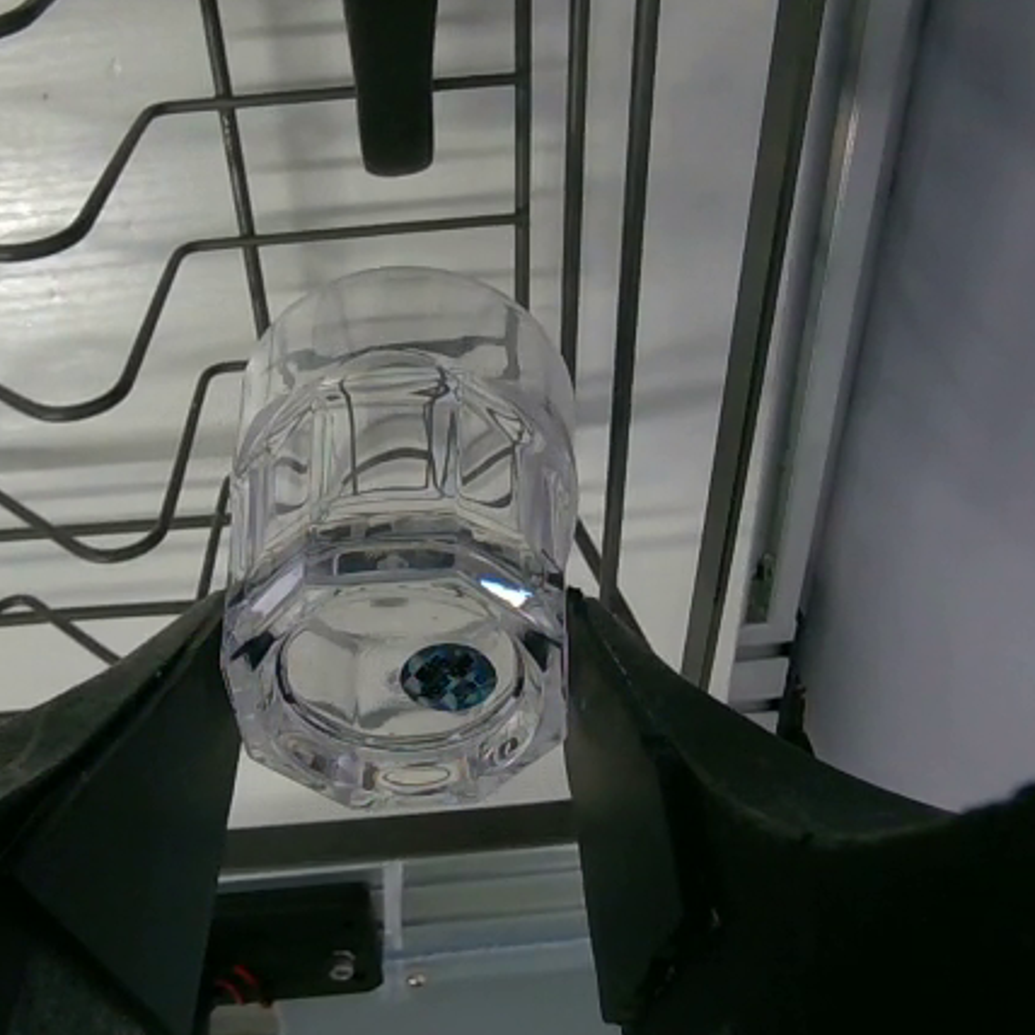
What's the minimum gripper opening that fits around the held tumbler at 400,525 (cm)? 5.0 cm
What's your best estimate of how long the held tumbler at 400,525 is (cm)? 8.7 cm
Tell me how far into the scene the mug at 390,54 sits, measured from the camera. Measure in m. 0.139 m
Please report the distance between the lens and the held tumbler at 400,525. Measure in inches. 4.9 in
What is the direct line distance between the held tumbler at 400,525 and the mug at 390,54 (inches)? 2.8 in
